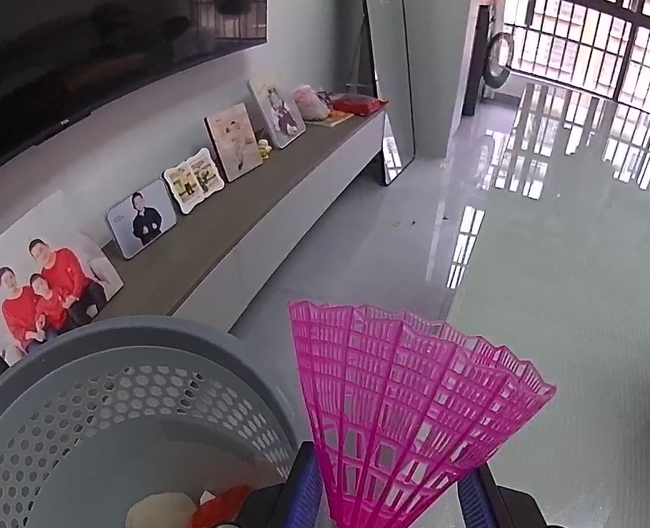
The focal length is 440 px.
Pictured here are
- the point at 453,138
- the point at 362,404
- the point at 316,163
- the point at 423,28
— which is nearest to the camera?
the point at 362,404

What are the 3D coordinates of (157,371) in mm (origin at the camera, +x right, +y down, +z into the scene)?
(-121, 71, 289)

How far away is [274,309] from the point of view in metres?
1.334

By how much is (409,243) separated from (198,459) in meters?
1.375

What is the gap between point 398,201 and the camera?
1885 mm

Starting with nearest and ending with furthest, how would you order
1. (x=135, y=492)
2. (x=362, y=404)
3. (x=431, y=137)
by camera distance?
1. (x=362, y=404)
2. (x=135, y=492)
3. (x=431, y=137)

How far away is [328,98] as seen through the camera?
61.84 inches

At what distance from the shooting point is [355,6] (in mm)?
1753

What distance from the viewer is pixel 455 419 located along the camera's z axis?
99mm

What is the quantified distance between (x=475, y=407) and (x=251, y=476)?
0.285 metres

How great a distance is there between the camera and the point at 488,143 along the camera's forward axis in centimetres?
252.9

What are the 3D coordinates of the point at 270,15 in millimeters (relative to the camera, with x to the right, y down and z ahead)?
(-209, -842, 1302)

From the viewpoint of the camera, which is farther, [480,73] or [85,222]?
[480,73]

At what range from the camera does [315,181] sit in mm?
1287

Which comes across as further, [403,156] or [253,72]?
[403,156]

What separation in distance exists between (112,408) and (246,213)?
0.774m

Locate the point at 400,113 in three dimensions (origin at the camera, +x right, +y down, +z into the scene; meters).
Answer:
(0.343, -0.744, 2.044)

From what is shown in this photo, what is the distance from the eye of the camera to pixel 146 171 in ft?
3.289

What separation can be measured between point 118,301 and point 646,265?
84.6cm

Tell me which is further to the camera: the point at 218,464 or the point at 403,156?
the point at 403,156

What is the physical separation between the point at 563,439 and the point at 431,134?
2225 mm

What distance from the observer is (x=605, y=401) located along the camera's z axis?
0.188 meters
